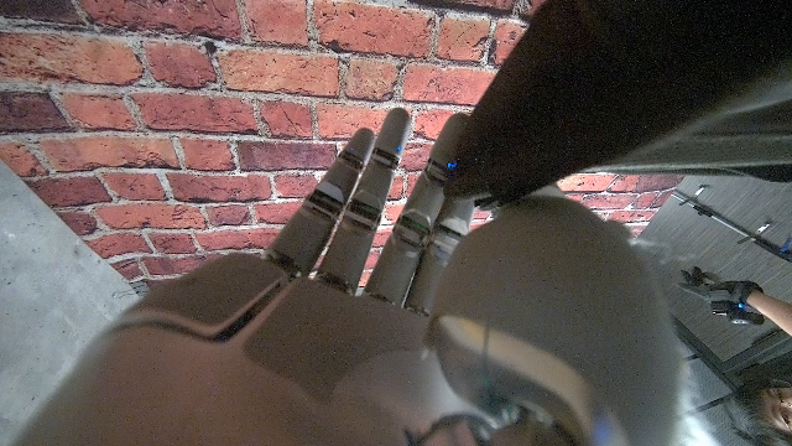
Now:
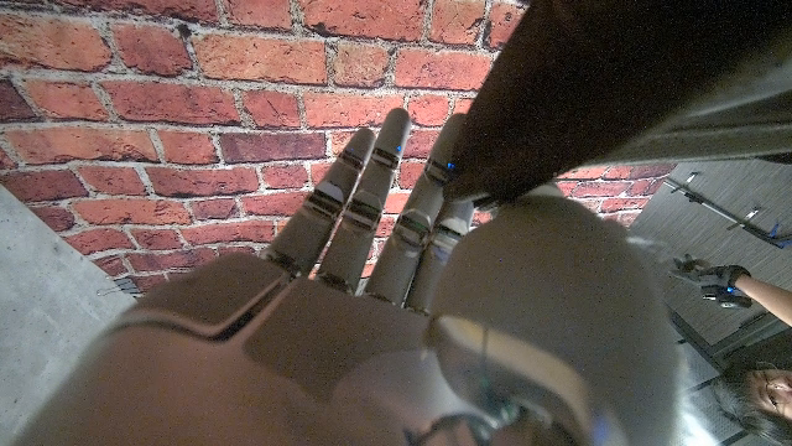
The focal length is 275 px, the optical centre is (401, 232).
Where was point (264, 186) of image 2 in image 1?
[276, 194]
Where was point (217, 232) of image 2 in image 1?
[229, 238]
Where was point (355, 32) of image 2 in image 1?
[366, 49]
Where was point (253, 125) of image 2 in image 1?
[268, 134]
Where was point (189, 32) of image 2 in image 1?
[215, 49]
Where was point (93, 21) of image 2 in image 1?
[128, 40]
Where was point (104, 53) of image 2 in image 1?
[136, 69]
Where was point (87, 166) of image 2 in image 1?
[112, 173]
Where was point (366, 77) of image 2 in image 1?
[376, 90]
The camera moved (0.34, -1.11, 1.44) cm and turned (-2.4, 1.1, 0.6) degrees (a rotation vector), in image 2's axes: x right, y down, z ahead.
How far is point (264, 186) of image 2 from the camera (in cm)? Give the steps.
In image 1: (276, 194)
Lens distortion: small
Corrected for the turn = (276, 194) rotated by (2.4, -1.1, -0.6) degrees = (268, 183)
Shift in x = 268 - 264 = 4 px, too small to triangulate
Depth by eye ≈ 56.7 cm
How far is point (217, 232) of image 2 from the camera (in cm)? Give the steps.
In image 1: (229, 238)
Lens distortion: small
Corrected for the turn = (229, 238) rotated by (2.4, -1.1, -0.6) degrees = (222, 228)
Shift in x = 222 - 217 = 5 px, too small to triangulate
Depth by eye ≈ 61.7 cm
